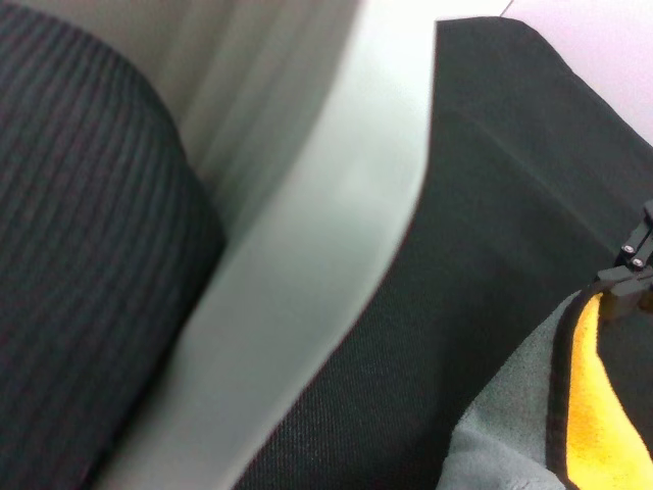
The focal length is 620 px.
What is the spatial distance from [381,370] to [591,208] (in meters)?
0.319

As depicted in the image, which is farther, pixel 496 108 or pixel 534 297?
pixel 496 108

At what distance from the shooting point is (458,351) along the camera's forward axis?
1.139ft

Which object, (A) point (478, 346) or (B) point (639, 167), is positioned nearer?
(A) point (478, 346)

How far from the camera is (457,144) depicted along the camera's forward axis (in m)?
0.490

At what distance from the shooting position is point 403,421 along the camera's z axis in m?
0.300

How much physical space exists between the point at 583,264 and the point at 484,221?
0.315ft

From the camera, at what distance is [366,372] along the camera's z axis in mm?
306

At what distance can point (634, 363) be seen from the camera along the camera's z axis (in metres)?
0.436

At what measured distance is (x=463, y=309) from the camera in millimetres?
371

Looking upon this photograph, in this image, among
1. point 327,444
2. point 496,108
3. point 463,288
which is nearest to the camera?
point 327,444

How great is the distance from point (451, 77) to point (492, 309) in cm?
26.4

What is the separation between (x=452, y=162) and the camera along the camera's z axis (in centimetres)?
46.9

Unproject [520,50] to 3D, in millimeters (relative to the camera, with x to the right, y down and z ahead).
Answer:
(224, -220, 698)

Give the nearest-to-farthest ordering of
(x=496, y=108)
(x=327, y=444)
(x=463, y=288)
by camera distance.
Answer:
(x=327, y=444) < (x=463, y=288) < (x=496, y=108)

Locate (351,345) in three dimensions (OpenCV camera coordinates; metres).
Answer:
(0.016, 0.049, 0.312)

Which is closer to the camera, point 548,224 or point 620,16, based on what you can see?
point 548,224

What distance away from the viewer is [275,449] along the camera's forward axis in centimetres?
25.7

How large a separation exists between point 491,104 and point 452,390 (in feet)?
1.079

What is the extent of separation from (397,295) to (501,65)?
0.388 meters

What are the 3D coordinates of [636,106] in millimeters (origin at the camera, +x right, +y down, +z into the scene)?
(373, -167, 741)

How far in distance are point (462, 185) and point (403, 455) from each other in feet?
0.754

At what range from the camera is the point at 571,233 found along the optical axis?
19.47 inches
